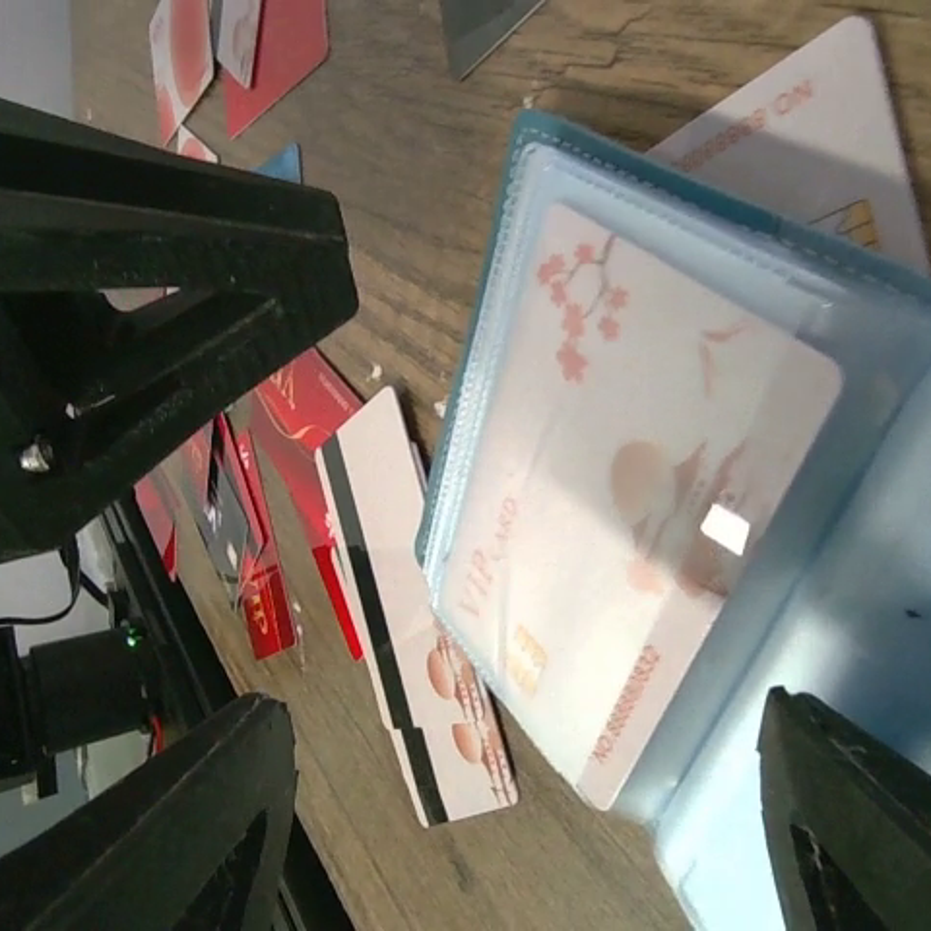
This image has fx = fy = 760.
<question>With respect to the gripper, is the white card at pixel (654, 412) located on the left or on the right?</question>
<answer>Right</answer>
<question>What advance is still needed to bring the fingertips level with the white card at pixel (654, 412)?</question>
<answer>2.6 centimetres</answer>
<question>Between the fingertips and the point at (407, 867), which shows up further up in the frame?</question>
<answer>The fingertips</answer>
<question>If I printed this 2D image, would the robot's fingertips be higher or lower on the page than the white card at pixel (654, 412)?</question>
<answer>Lower</answer>
